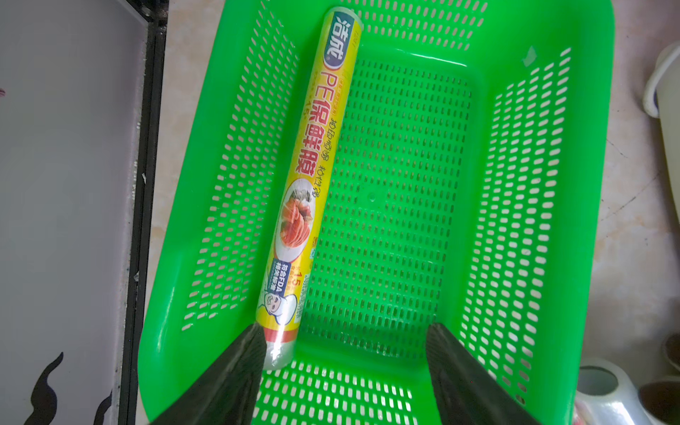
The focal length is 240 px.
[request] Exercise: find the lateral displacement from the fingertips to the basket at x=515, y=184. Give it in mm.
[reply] Right 139 mm
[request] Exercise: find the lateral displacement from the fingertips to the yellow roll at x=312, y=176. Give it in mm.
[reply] Left 26 mm
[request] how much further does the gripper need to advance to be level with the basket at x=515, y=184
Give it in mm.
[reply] About 114 mm
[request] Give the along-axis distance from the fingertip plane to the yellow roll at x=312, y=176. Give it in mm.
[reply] About 133 mm
